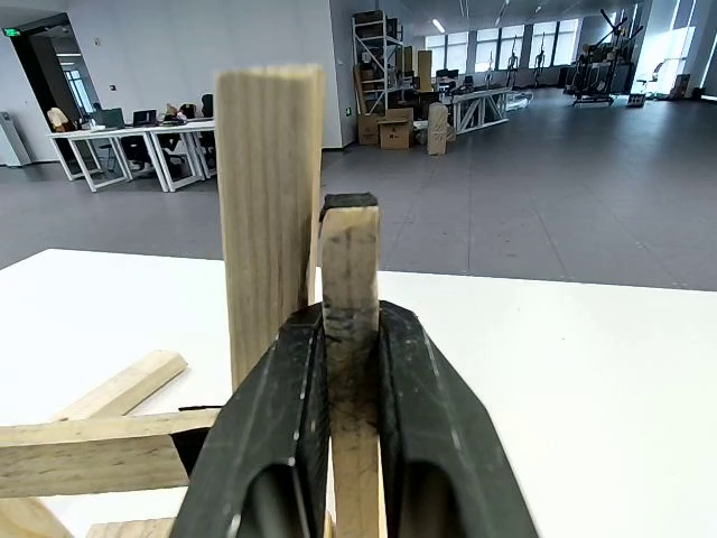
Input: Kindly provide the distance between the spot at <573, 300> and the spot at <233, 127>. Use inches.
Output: approximately 16.5 in
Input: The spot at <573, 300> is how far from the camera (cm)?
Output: approximately 39.3 cm
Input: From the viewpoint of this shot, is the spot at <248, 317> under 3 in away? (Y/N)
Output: N
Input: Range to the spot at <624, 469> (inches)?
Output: approximately 9.1 in
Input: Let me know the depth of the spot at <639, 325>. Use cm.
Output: approximately 34.9 cm
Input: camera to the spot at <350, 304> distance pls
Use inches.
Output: approximately 3.0 in
